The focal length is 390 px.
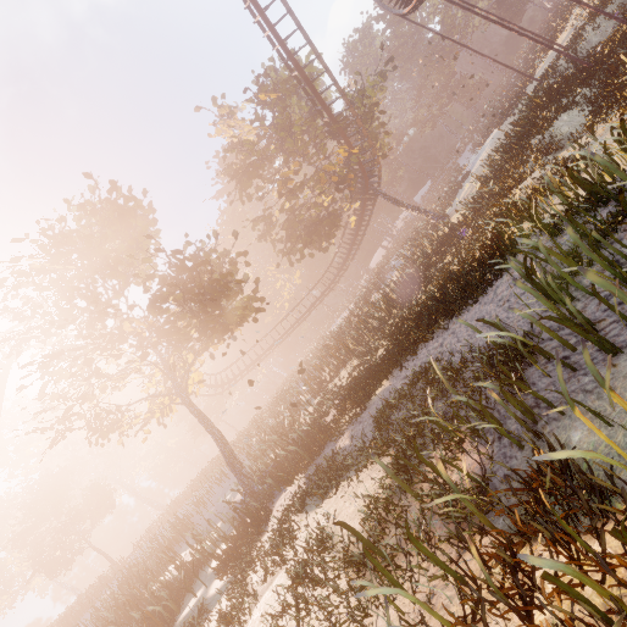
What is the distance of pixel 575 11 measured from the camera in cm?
3176

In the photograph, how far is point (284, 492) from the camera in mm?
13453

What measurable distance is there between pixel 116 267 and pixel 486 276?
15.2 meters

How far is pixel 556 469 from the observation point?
12.2ft

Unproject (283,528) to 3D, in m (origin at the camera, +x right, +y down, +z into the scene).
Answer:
(-0.77, 5.53, 10.32)

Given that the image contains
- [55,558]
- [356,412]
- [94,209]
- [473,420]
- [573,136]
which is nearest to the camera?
[473,420]

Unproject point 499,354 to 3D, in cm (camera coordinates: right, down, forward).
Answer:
(300, 64, 637)

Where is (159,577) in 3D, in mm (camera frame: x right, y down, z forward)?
(-7287, 12413, 18880)

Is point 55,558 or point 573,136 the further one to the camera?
point 55,558

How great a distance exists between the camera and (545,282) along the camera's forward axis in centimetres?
576

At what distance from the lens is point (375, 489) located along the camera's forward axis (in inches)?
280

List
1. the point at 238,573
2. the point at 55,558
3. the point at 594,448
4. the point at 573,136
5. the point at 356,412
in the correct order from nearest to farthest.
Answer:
the point at 594,448 → the point at 238,573 → the point at 356,412 → the point at 573,136 → the point at 55,558

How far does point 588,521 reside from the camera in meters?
3.24

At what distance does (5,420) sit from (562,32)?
243ft

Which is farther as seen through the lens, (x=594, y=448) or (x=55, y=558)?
(x=55, y=558)

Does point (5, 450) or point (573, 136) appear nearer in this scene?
point (573, 136)

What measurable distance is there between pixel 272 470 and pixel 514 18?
67595mm

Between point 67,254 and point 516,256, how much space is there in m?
16.7

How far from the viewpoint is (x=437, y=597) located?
4.18 m

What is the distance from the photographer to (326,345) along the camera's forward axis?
3194 centimetres

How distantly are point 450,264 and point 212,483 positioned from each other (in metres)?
22.8

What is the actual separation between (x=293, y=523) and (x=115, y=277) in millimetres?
13584

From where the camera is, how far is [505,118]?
3595cm
